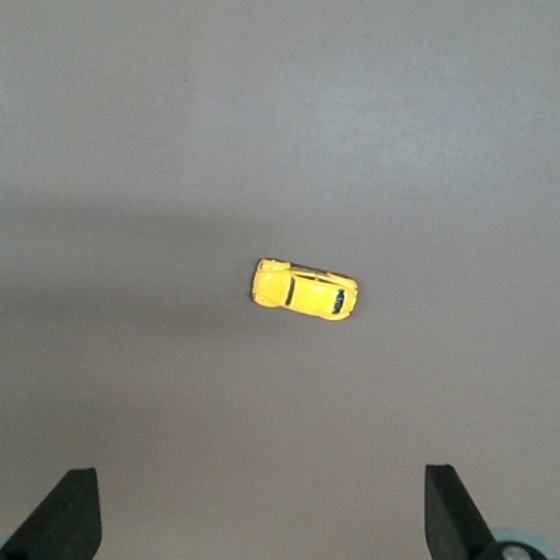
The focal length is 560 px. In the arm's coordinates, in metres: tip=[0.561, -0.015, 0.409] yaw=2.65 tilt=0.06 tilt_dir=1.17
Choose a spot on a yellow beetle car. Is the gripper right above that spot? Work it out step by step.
Yellow beetle car: pixel (283, 283)
Where the gripper would land: (283, 256)
Gap right in the picture ≈ -0.001 m
Gap up in the picture ≈ -0.024 m
Picture right, in the arm's axes = (cos(yaw), sin(yaw)) = (cos(2.65), sin(2.65)) = (-0.882, 0.472)
Picture up, in the arm's axes = (-sin(yaw), cos(yaw)) = (-0.472, -0.882)
Move = gap right × picture right + gap up × picture up = -0.001 × (-0.882, 0.472) + (-0.024) × (-0.472, -0.882) = (0.012, 0.021) m
Target = tip + move = (0.561, -0.015) + (0.012, 0.021) = (0.573, 0.006) m
Distance to move = √(0.012² + 0.021²) = 0.024 m
Lined up (within 0.02 m)? 0.024 ≥ 0.02, so no
